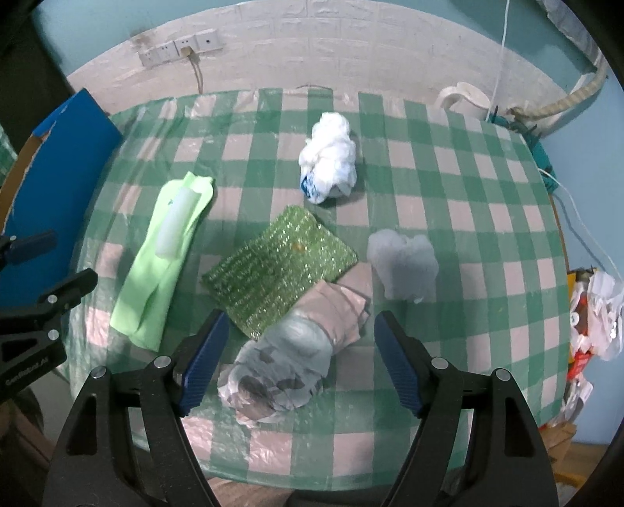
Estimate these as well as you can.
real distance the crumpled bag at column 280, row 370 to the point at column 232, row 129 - 245 mm
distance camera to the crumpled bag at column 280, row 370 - 126 mm
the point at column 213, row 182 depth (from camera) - 224 mm
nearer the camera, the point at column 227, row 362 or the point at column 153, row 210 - the point at column 227, row 362
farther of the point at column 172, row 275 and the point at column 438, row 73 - the point at column 438, row 73
